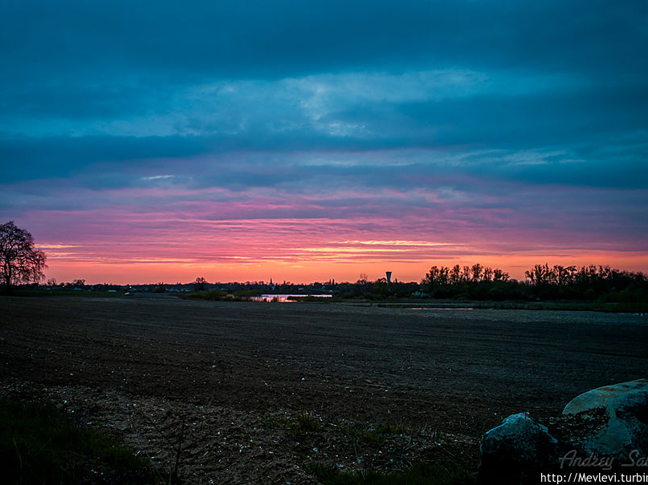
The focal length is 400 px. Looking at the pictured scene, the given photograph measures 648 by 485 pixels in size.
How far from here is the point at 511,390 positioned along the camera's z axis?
33.2ft

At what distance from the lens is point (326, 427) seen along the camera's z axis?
7.13 metres

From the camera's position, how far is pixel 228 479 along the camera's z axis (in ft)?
17.3

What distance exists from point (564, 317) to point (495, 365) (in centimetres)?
2734

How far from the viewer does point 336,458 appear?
6007mm

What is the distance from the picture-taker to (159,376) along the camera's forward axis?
34.1 ft

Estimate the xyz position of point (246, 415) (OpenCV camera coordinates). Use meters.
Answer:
(-1.47, 3.29, 7.62)

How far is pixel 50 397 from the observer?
8250mm

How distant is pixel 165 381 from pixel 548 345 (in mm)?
16751

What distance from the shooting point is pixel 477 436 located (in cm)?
693

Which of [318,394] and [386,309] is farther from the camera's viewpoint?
[386,309]

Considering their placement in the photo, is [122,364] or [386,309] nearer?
[122,364]

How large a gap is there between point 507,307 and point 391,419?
51.3 m

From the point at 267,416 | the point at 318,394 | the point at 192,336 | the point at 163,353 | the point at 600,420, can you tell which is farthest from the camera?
the point at 192,336

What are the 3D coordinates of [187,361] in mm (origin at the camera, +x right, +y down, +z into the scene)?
(-4255, 3718, 12522)

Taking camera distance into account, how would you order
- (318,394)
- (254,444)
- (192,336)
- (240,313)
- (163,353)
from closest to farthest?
(254,444)
(318,394)
(163,353)
(192,336)
(240,313)

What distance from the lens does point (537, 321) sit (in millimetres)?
31433

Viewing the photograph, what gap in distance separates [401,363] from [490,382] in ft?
10.3

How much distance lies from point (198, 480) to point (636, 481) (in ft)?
16.5

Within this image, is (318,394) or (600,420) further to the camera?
(318,394)

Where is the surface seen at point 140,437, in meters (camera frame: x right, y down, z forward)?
(-2.96, 3.16, 6.47)

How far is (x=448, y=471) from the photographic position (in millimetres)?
5591

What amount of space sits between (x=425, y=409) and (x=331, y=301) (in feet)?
198
